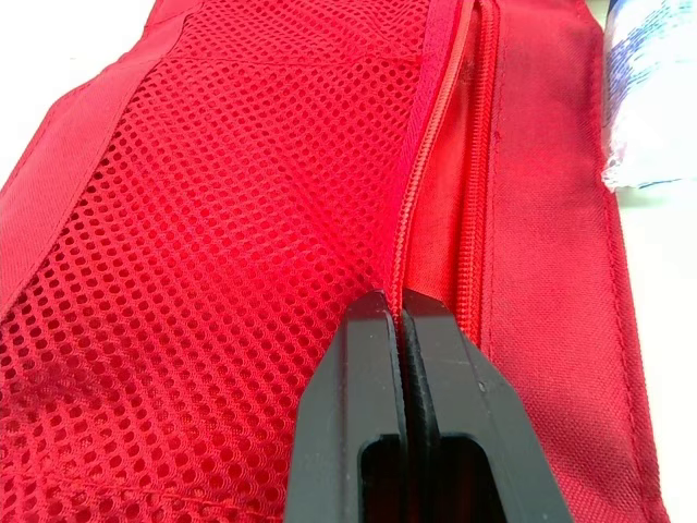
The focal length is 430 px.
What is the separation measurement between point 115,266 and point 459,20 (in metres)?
0.126

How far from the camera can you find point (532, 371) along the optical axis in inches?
3.49

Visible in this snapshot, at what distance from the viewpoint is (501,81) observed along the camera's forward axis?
12.9 cm

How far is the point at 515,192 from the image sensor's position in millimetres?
112

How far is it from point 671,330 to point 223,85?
143mm

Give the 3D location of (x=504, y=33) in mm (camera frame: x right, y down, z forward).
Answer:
(50, -75, 136)

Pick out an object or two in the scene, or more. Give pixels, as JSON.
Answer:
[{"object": "red mesh pouch", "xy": [197, 241]}]

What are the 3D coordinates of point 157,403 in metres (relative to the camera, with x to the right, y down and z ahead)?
(-0.044, 0.032, 0.097)

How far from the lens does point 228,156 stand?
0.420ft

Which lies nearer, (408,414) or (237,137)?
(408,414)

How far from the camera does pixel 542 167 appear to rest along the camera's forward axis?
4.52 inches

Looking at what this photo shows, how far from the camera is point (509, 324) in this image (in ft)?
0.311

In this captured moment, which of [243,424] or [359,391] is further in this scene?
[243,424]

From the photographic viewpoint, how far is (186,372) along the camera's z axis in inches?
3.91

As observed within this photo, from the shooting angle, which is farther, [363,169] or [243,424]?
[363,169]

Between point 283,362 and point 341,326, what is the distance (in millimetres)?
25

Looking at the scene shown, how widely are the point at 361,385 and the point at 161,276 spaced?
71 mm

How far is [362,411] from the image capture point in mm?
60
